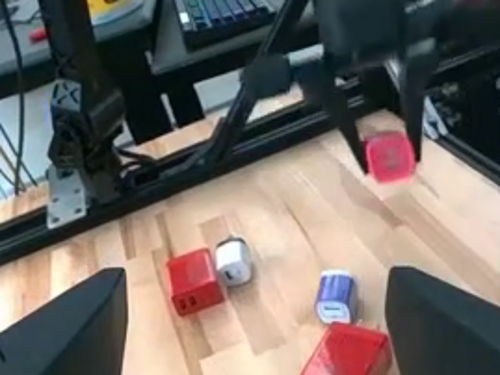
Trimming a strip off just one side edge, which side, left or right, would you crop to cut out the red charger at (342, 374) but keep the red cube at (197, 296)?
[a] left
[b] right
[b]
If the red cube at (197, 296) and the red charger got mixed up and traded places, where would the red charger sit relative to the red cube at (197, 296) afterward, right or left?
[a] left
[b] right
[a]
